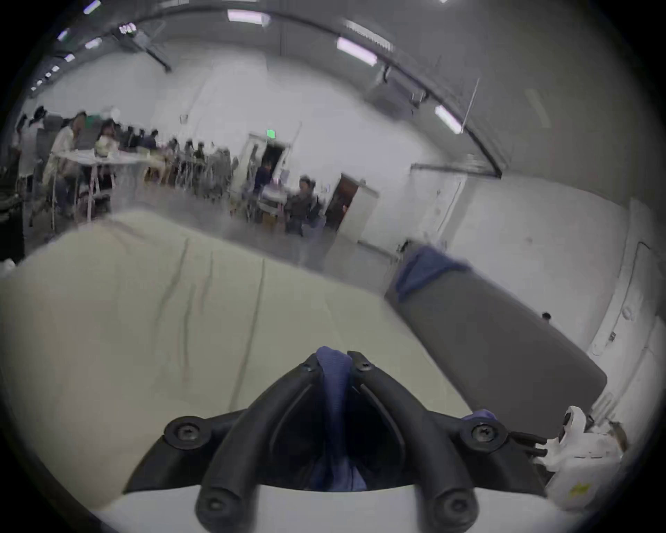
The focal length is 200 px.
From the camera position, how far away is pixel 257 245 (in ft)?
9.210

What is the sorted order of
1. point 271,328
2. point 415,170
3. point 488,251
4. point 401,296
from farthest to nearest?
point 415,170, point 488,251, point 401,296, point 271,328

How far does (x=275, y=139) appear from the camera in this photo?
5603mm

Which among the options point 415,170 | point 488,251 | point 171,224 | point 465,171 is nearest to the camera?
point 171,224

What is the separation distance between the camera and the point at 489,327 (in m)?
0.689

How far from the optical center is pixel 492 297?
0.728 m

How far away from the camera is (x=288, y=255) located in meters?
3.036

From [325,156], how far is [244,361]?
7067mm

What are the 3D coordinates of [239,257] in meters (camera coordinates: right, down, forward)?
(-0.525, -0.053, 1.026)

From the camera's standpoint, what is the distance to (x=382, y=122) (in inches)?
235.32

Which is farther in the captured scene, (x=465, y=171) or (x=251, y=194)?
(x=465, y=171)

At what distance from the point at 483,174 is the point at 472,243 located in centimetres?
304.0

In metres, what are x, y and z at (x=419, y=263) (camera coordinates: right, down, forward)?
(0.569, -0.023, 1.230)

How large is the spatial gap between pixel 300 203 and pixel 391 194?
4704 millimetres

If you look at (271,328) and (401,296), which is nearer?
(271,328)

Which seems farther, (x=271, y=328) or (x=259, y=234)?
(x=259, y=234)

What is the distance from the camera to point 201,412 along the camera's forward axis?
0.287 metres

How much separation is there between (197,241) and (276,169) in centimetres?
613.1

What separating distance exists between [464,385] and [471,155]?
8.373m

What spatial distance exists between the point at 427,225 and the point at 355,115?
5310mm

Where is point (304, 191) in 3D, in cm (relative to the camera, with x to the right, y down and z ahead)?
(-61.4, -160.4, 394.7)

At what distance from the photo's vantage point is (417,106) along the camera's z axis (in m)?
2.739

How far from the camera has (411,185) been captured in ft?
23.773
